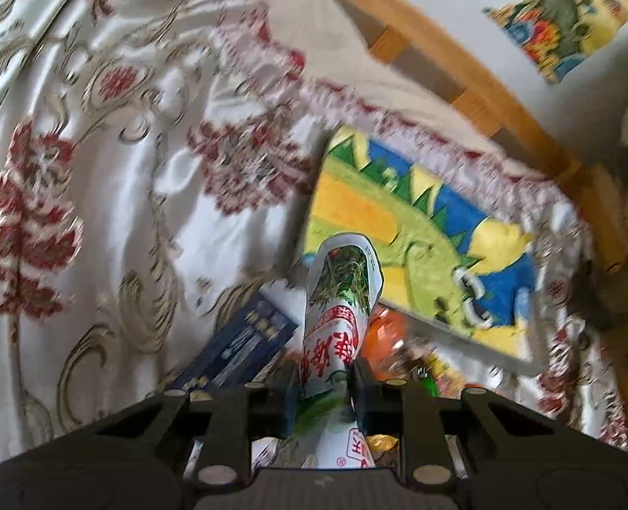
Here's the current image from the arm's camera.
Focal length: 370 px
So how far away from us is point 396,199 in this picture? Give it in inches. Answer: Approx. 18.6 in
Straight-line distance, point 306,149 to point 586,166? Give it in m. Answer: Approx. 0.756 m
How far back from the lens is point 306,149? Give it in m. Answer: Approx. 0.431 m
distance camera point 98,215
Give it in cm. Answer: Approx. 20.8 cm
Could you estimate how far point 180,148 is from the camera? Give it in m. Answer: Approx. 0.307 m
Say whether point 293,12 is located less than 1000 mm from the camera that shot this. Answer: Yes
